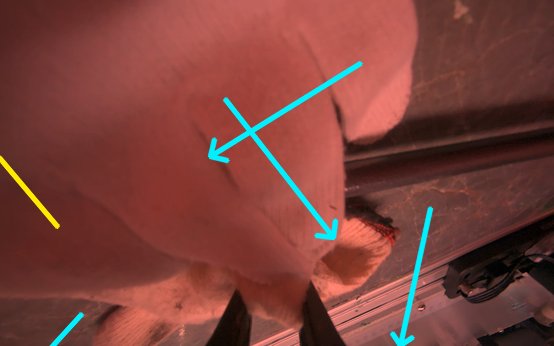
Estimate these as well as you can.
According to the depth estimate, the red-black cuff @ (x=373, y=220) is 10 centimetres from the camera.
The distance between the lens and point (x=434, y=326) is 30 centimetres.
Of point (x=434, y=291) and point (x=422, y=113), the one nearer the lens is point (x=422, y=113).
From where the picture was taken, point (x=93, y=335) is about 12 centimetres away.
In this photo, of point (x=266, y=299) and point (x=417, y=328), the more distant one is point (x=417, y=328).
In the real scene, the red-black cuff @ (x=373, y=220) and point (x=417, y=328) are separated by 30 centimetres, point to point.
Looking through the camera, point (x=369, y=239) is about 10 centimetres away.
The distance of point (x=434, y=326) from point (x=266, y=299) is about 39 centimetres.
